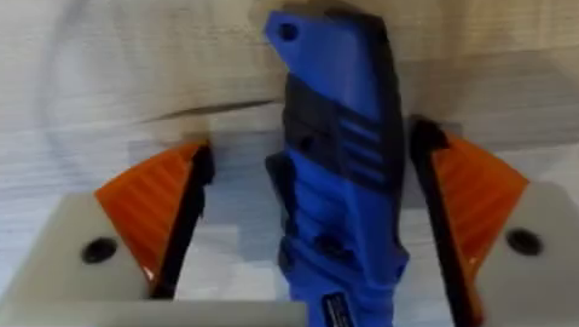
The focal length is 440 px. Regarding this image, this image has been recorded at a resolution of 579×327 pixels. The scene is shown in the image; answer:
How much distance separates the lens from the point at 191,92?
0.677 ft

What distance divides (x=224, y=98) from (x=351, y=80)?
62 mm

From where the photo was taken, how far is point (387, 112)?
18.4cm

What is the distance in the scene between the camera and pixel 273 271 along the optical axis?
240 mm

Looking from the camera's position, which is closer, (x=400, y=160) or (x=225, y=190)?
(x=400, y=160)

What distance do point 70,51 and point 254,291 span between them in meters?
0.150

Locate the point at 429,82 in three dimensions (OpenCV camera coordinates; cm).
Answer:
(6.7, -3.9, 20.9)

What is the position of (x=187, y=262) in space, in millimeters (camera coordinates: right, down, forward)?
(-53, 51, 236)

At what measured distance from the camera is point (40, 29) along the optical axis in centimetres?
19.5

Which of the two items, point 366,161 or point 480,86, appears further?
point 480,86

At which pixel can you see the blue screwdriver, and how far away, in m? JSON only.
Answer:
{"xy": [337, 194], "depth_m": 0.193}

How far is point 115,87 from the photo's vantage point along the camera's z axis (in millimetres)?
204

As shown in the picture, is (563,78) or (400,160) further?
(563,78)

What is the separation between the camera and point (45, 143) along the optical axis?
21.2 centimetres

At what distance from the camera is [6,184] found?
0.218 metres

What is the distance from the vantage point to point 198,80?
205 millimetres

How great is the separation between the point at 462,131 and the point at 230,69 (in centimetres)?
11.8

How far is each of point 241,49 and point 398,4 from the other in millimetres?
74
